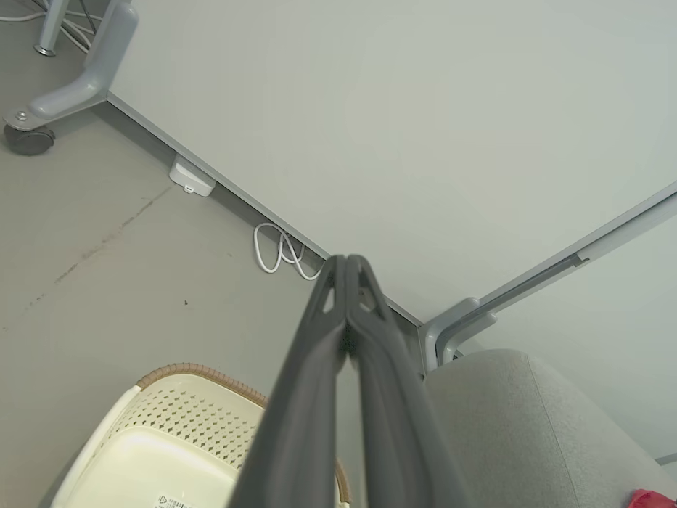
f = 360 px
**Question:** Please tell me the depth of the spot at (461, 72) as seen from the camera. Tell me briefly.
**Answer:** 59.1 centimeters or so.

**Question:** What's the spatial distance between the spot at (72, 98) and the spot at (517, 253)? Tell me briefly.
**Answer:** roughly 94.9 centimeters

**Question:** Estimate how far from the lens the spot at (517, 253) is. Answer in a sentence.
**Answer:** The camera is 80.5 centimeters from the spot at (517, 253).

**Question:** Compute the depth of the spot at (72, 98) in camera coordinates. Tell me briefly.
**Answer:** Estimated at 61.9 centimeters.

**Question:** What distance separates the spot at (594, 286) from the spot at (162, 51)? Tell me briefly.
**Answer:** Approximately 106.8 centimeters.

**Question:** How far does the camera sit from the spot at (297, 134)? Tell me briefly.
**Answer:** Roughly 69.6 centimeters.

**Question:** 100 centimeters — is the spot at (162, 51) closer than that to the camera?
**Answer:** yep

